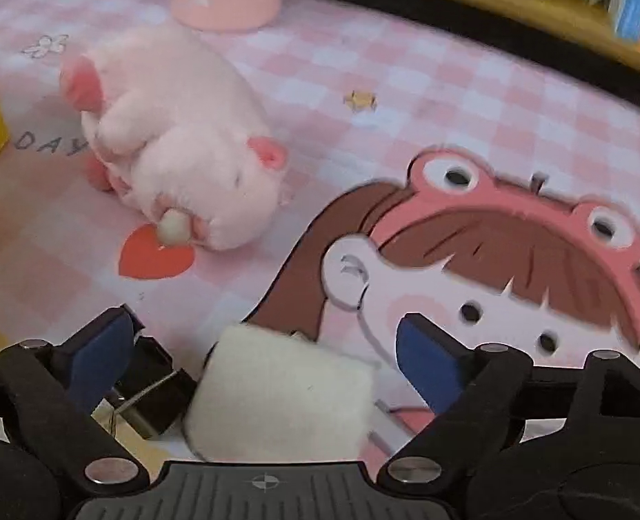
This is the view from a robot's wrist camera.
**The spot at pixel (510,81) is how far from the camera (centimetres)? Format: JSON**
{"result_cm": 33.9}

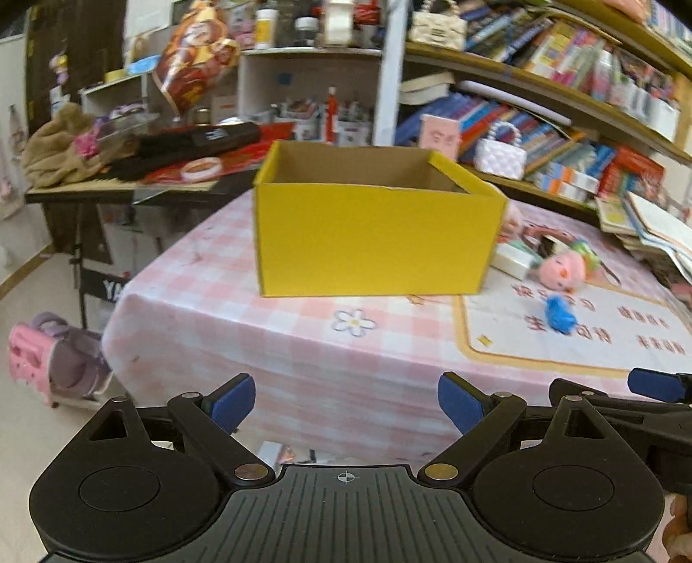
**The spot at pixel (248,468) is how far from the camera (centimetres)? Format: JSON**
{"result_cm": 5.8}

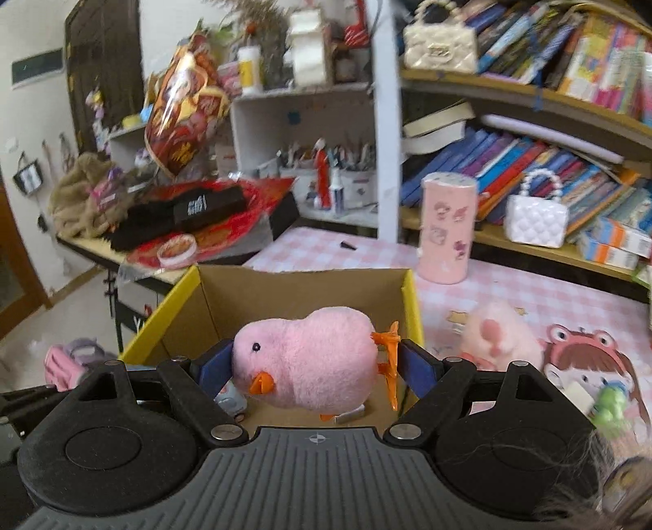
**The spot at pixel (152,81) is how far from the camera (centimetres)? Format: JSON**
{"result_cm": 100.3}

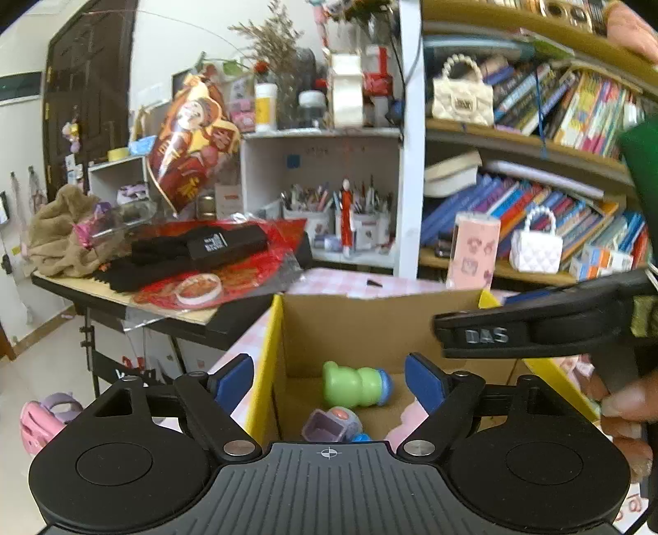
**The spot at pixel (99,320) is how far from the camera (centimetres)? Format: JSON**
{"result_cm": 169.9}

